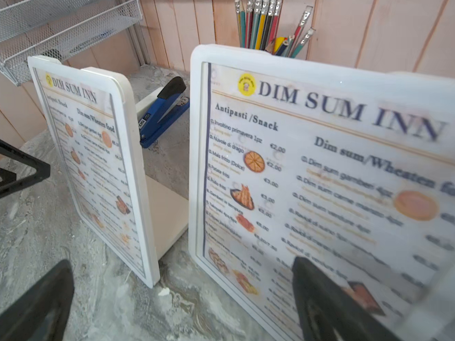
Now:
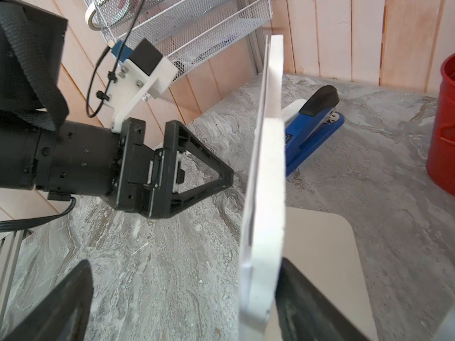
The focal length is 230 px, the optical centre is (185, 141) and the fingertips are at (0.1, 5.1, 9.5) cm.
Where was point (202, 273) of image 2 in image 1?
[75, 229]
